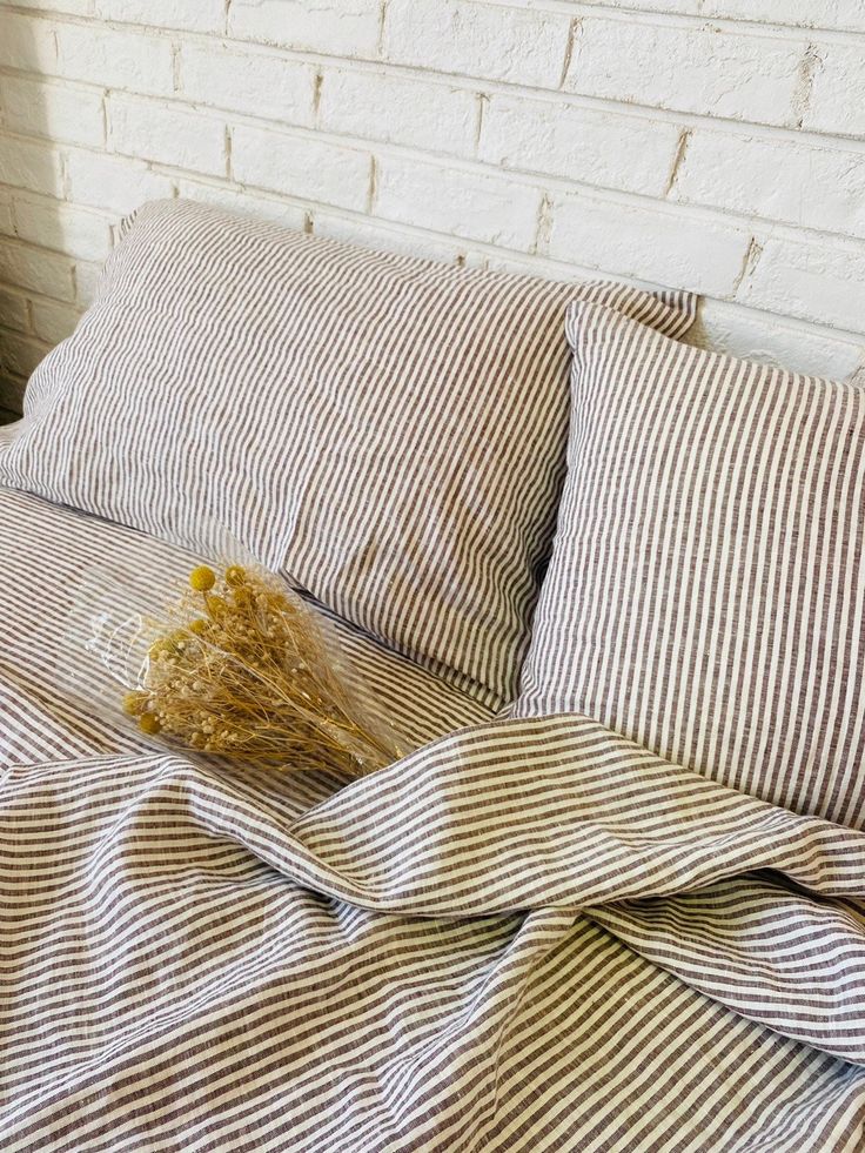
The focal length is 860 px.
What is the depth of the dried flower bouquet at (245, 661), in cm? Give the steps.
Opposite edges: (146, 644), (402, 754)
True size ≈ 22.8 cm
Size in pixels = √((402 - 146)² + (754 - 644)²) = 279 px
Depth = focal length × true size / size in pixels = 860 × 22.8 / 279 = 70.3 cm
